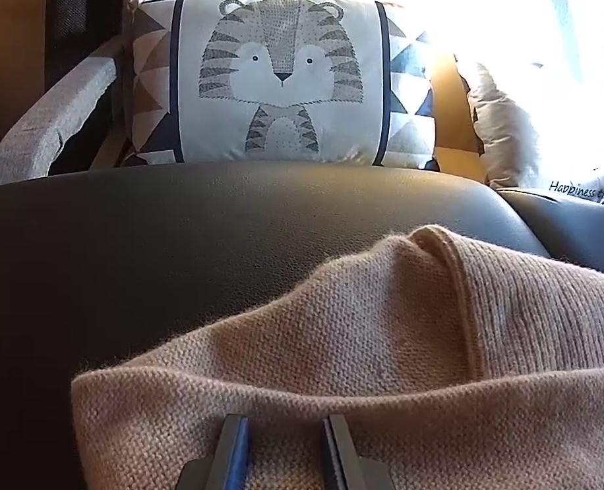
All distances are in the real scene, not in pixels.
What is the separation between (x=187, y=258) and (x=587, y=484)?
19.7cm

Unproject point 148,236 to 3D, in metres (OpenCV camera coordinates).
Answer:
(-0.081, -0.006, 0.202)

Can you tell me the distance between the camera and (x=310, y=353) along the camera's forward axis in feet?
0.427

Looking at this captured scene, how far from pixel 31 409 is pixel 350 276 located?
0.134 meters

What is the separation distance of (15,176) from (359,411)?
1.205 ft

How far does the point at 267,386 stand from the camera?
12.3 cm

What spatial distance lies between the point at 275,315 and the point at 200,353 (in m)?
0.030

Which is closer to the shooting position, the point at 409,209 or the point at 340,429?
the point at 340,429

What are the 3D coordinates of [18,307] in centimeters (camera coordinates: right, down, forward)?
(-13.5, 2.4, 15.6)

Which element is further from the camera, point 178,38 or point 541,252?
point 178,38

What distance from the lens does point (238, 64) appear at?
569 millimetres

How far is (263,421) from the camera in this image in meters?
0.108

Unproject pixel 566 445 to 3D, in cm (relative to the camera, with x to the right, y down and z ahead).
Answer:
(9.4, 6.4, 10.5)

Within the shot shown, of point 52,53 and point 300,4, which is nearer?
point 300,4

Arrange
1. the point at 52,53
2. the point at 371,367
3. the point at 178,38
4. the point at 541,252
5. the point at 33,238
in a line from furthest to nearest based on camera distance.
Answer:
the point at 52,53 → the point at 178,38 → the point at 541,252 → the point at 33,238 → the point at 371,367

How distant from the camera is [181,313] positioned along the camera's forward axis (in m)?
0.165

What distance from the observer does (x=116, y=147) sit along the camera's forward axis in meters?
0.723

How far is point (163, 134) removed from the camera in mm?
588

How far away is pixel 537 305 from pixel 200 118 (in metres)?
0.549

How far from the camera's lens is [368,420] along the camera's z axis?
109 mm

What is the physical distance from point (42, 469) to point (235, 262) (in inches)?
4.98

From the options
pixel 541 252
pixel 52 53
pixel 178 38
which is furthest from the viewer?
pixel 52 53

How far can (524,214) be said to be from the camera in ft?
0.900
